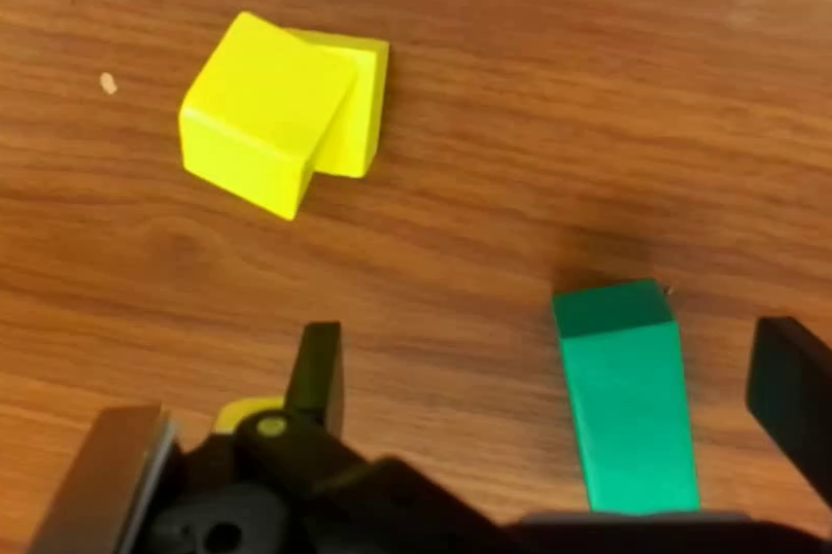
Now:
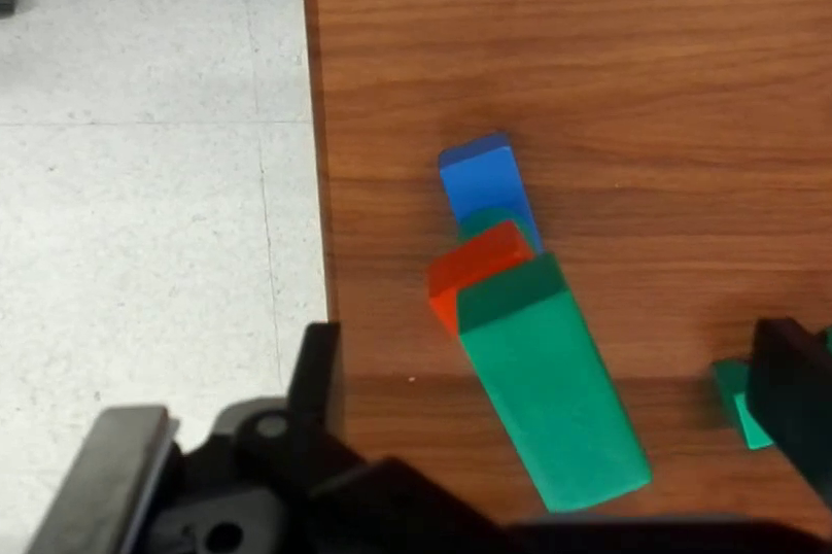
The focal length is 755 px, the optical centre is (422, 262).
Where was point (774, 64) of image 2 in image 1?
[81, 177]
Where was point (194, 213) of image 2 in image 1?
out of view
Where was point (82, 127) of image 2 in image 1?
out of view
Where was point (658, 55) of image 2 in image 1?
out of view
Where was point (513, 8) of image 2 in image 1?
out of view
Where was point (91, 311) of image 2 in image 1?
out of view
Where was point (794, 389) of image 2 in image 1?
on the gripper
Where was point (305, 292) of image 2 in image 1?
hidden
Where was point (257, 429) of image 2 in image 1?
on the gripper
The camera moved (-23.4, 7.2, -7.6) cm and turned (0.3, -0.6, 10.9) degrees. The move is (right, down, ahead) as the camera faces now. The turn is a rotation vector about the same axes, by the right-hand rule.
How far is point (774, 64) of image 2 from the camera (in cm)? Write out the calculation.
Same point in image 1: (81, 177)
Lens distortion: small
With the camera's turn undone = (81, 177) rotated by (-0.3, 0.6, -10.9) degrees = (81, 246)
Disparity in x = 81 - 774 = -693 px
Pixels from centre = 81 - 422 = -341 px
Depth = (focal length * move right - pixels from centre * move ahead) / disparity = (755 * (-23.4) - (-341) * (-7.6)) / (-693) = (-17667 - 2591.6) / (-693) = -20258.6 / (-693) = 29.2 cm
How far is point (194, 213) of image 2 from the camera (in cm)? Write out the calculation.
Same point in image 1: out of view, so can't triangulate
Depth by eye ~ 109.6 cm
